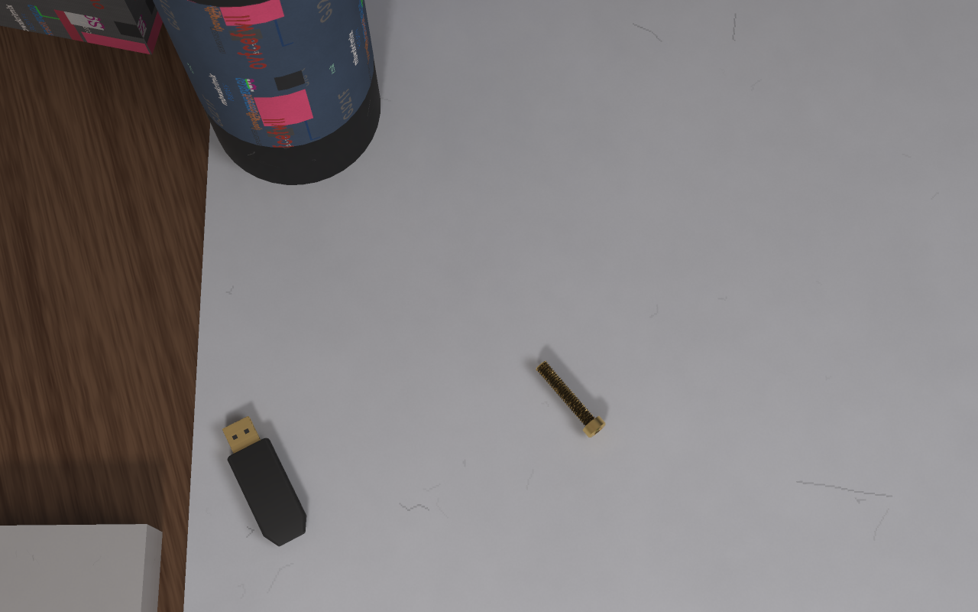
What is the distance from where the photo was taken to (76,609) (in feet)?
1.558

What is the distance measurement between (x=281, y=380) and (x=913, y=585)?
272 mm

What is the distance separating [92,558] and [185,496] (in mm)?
46

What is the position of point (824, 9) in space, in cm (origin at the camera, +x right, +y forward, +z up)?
(15.6, 58.2, 13.8)

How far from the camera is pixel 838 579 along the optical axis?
50.4 centimetres

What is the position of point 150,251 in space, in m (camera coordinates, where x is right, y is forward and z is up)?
(-0.148, 0.545, 0.024)

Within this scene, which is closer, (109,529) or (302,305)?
(109,529)

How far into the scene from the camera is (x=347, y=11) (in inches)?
17.88

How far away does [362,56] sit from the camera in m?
0.496

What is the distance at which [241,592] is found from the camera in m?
0.501

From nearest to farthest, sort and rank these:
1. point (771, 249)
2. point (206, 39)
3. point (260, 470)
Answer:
point (206, 39) → point (260, 470) → point (771, 249)

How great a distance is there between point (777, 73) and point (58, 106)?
0.328 meters

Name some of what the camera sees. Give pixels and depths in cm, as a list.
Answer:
- bolt [571, 400]: 51.8 cm

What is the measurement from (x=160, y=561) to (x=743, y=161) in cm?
30.3

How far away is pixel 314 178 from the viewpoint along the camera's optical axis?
0.550 metres

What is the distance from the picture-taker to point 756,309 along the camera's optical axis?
0.538 m

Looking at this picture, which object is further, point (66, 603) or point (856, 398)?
point (856, 398)

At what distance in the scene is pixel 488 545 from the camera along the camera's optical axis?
19.96 inches
